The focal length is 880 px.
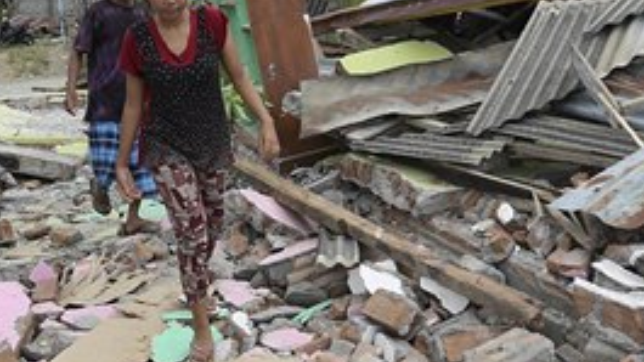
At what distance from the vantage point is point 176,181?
314cm

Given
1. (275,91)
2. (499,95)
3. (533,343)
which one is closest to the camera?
(533,343)

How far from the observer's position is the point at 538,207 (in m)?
3.52

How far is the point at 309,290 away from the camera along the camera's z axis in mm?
3792

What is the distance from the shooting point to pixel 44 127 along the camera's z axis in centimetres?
943

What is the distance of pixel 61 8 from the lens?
68.6 ft

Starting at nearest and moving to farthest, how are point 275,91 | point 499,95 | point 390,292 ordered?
point 390,292 → point 499,95 → point 275,91

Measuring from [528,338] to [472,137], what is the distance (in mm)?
1303

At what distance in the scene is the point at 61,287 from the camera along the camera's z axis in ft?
14.1

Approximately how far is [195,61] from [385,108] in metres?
1.59

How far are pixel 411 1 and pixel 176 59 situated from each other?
2327 millimetres

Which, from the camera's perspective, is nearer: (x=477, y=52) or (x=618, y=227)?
(x=618, y=227)

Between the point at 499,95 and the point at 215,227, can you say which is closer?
the point at 215,227

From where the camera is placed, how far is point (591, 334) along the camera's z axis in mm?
2929

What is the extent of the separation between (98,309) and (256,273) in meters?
0.74

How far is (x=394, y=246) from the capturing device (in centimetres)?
366

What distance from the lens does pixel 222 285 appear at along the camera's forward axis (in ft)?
13.1

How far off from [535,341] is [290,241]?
160 cm

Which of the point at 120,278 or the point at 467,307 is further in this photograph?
the point at 120,278

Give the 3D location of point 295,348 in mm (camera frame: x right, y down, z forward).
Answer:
(-106, 620, 3355)

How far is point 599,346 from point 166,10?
1743mm

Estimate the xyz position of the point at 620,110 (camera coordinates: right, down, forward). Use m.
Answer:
(1.24, -0.30, 3.79)

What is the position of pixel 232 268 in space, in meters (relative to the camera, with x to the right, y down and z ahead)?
(-0.43, 0.41, 4.22)
